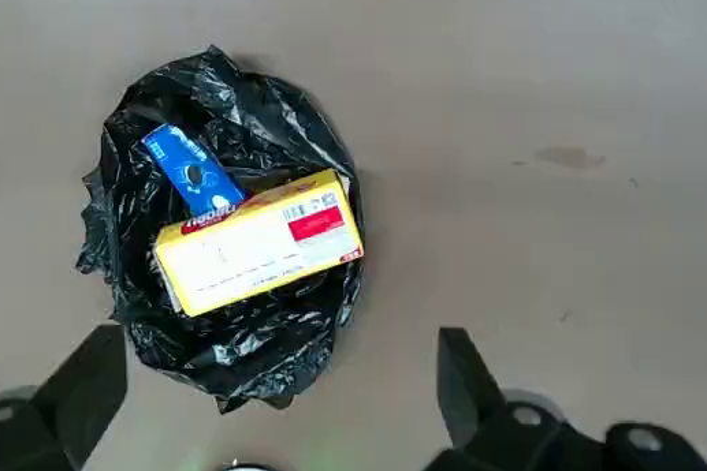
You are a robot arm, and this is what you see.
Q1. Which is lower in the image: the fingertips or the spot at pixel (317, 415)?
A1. The spot at pixel (317, 415) is lower in the image.

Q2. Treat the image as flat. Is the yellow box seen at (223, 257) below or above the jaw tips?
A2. In the image, the yellow box seen at (223, 257) is above the jaw tips.

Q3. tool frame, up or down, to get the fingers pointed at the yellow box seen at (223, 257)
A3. Move down.

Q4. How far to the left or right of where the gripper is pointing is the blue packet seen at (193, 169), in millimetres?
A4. Around 123mm to the left.

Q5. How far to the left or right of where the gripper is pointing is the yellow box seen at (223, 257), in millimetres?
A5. Around 90mm to the left.

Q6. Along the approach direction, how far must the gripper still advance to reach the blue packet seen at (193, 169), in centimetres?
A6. About 39.8cm, forward only.

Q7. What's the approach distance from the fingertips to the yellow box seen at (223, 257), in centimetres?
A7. 38.0cm from the fingertips.

